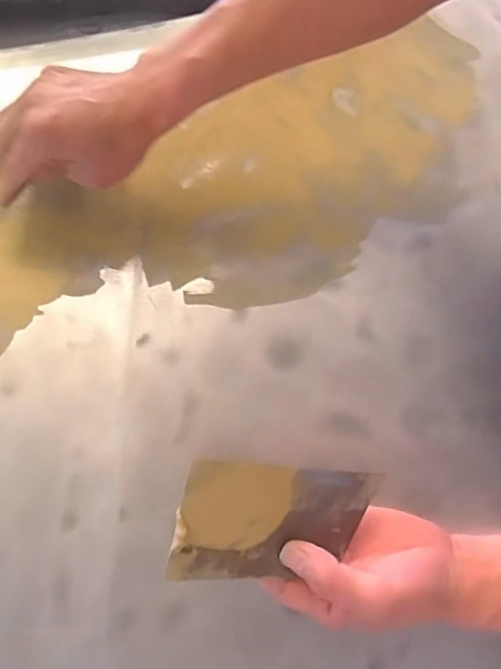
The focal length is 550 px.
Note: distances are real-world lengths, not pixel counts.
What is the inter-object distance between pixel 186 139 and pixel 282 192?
0.355ft

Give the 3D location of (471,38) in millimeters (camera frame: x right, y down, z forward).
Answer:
(246, -328, 569)

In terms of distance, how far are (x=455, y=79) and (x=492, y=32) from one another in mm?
95

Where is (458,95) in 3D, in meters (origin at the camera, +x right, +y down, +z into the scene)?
(0.217, -0.249, 0.538)

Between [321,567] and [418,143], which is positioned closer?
[321,567]

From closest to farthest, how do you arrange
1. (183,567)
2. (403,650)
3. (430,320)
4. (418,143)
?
1. (183,567)
2. (403,650)
3. (430,320)
4. (418,143)

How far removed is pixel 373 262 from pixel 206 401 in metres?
0.195

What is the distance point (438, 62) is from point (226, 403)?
0.422 metres

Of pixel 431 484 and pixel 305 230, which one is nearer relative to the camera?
pixel 431 484

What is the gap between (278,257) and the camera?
0.492 metres

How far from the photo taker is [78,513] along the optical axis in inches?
17.07

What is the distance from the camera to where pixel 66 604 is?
414mm

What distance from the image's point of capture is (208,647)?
1.364ft

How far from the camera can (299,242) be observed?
0.497 metres

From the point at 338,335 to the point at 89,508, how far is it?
0.240m

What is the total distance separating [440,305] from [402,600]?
0.244 m

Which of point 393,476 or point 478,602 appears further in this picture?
point 393,476

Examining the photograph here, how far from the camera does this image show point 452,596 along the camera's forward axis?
36.8 centimetres

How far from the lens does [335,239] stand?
50.0cm

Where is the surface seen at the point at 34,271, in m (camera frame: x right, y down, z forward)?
(-0.185, -0.056, 0.484)

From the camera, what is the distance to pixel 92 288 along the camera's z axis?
0.483 m

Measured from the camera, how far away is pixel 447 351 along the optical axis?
47.2 cm

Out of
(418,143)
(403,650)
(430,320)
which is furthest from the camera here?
(418,143)
